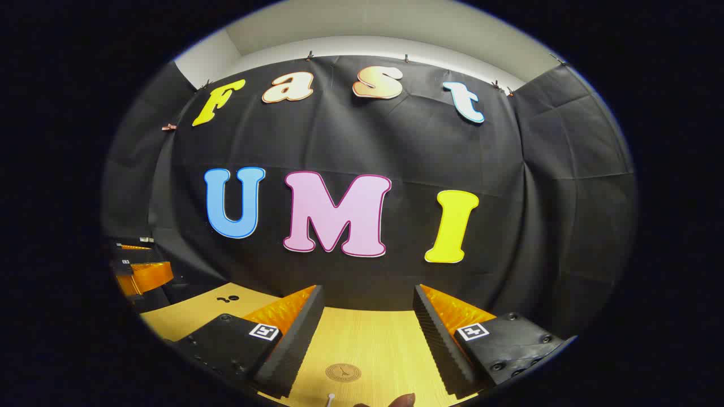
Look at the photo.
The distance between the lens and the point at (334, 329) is 49.0 cm.
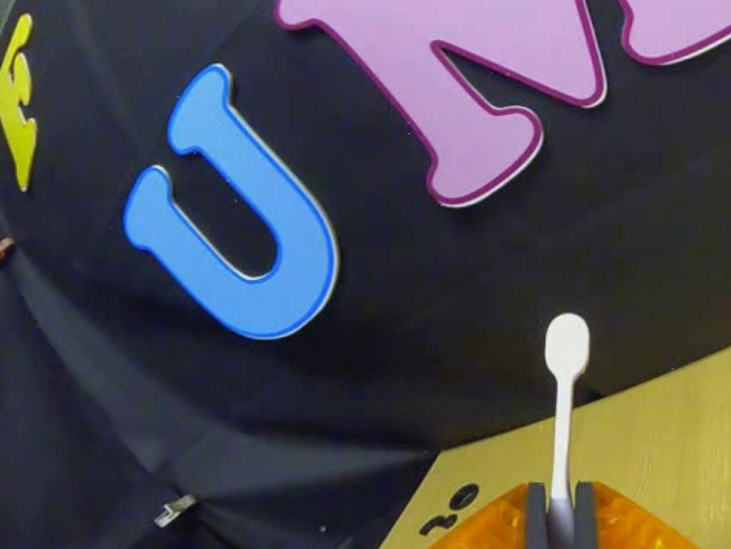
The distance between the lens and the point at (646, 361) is 48.2 cm.
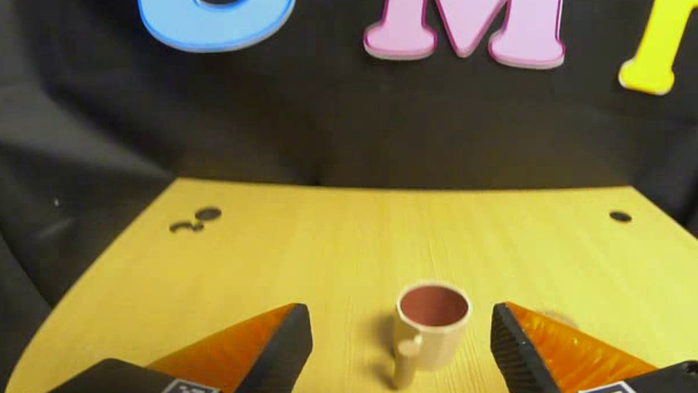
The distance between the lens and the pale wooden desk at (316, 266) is 54.5 cm.
